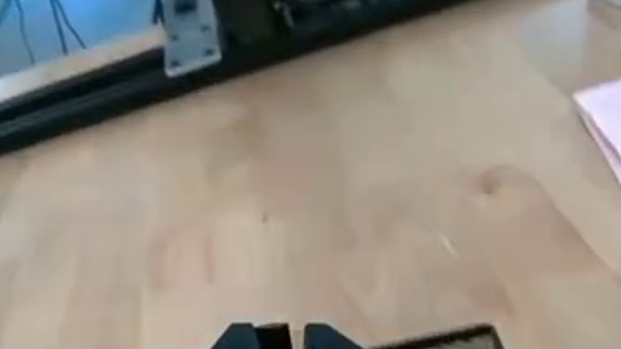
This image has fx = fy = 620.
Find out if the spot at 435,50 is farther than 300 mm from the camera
yes
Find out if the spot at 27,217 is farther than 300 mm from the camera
yes
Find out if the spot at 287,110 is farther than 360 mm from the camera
yes
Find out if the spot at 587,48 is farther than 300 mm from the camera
yes
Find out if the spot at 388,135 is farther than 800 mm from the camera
no
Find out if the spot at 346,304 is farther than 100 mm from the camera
yes
